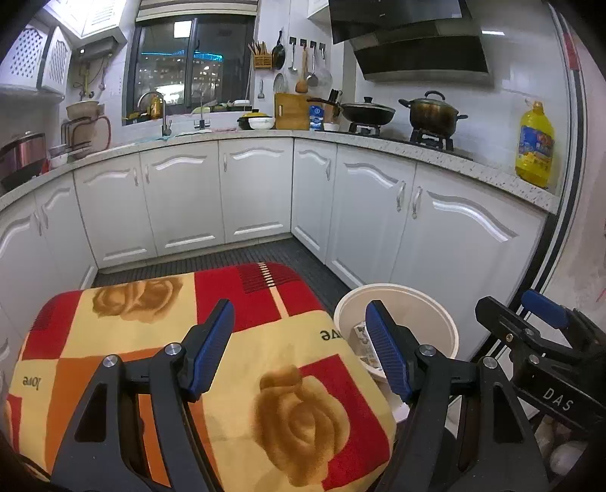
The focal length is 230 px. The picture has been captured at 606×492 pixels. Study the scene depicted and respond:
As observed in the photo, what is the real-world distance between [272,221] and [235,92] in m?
1.173

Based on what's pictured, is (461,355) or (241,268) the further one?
(461,355)

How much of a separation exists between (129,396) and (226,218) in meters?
1.407

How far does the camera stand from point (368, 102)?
1.085m

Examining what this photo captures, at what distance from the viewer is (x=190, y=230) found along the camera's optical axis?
1.315 m

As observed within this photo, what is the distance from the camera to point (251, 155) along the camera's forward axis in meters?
1.273

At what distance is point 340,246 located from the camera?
1132 mm

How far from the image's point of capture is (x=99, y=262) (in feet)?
3.505

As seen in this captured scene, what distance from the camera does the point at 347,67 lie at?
1.336 metres

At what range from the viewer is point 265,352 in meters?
0.270

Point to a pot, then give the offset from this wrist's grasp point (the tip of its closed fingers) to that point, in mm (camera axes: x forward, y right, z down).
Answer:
(432, 114), offset (582, 534, -572)

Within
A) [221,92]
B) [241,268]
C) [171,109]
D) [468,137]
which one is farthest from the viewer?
[221,92]

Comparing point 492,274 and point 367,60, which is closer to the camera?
point 492,274

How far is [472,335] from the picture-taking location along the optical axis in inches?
21.03

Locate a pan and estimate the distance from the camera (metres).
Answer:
(367, 112), 1.038 metres

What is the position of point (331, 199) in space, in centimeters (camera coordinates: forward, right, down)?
(112.1, 15.5, -23.7)

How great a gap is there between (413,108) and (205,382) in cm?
107.2

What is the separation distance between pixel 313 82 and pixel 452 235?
1.499 metres

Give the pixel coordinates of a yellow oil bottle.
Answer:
(534, 148)

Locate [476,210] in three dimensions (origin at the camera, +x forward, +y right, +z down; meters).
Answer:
(0.489, 0.476, -0.098)
